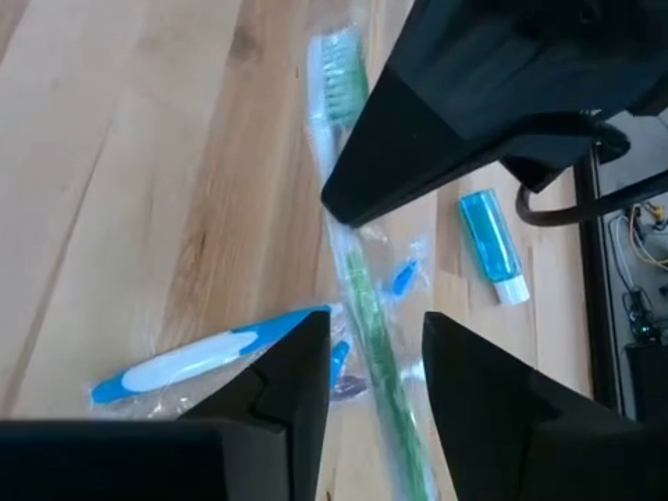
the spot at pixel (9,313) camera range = 16.6 centimeters
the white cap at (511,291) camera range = 34.5 centimeters
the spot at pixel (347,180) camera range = 11.9 centimeters
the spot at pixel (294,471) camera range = 6.3 centimeters
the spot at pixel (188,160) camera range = 22.4 centimeters
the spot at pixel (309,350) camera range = 8.2 centimeters
